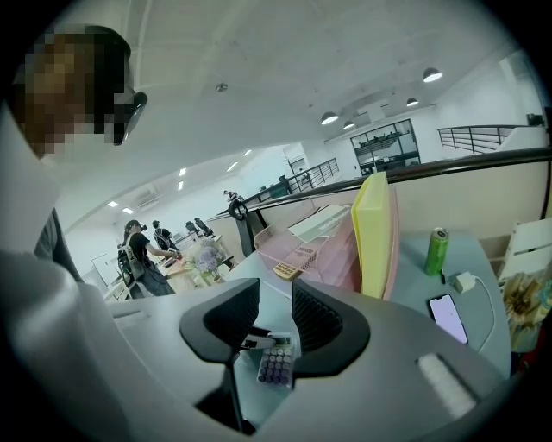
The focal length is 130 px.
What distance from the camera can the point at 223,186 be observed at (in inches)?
203.68

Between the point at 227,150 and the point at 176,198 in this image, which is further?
the point at 176,198

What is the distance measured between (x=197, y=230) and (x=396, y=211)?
5446 millimetres

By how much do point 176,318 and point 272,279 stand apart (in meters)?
0.34

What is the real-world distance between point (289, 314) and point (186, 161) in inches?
116.14

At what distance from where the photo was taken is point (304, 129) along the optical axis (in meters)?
4.23

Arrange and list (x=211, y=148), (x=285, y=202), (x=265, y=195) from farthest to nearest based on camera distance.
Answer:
(x=265, y=195) > (x=211, y=148) > (x=285, y=202)

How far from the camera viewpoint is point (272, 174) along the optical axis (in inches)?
202.70

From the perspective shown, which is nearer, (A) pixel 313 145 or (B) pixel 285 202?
(B) pixel 285 202

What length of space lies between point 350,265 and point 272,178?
16.874ft

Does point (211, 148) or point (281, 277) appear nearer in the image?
point (281, 277)

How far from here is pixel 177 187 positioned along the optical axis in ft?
13.98

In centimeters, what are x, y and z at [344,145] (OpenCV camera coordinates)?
(343.7, -358.1, 571.3)

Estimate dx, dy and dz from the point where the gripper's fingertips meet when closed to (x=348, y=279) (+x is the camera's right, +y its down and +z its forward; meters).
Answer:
(0.174, 0.095, 0.155)

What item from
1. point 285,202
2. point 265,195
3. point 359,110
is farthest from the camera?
point 359,110

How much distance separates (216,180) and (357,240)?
571.3cm

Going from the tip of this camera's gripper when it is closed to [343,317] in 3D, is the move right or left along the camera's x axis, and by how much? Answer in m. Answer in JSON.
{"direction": "right", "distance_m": 0.040}

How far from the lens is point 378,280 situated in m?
0.20

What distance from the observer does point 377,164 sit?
5.01 metres

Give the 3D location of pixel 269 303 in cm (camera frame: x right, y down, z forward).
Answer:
(-3.1, 35.0, 45.8)

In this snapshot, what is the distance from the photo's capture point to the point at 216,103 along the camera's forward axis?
82.53 inches

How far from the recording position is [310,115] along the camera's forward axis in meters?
3.95

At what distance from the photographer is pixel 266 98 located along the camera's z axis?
106.77 inches

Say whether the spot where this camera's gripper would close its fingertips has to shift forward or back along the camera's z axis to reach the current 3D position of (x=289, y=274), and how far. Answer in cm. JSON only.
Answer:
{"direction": "forward", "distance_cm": 21.6}

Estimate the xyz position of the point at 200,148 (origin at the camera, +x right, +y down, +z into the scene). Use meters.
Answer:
(-1.589, -1.382, 2.285)

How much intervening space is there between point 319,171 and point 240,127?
3.88 meters

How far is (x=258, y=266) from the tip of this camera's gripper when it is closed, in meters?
0.69
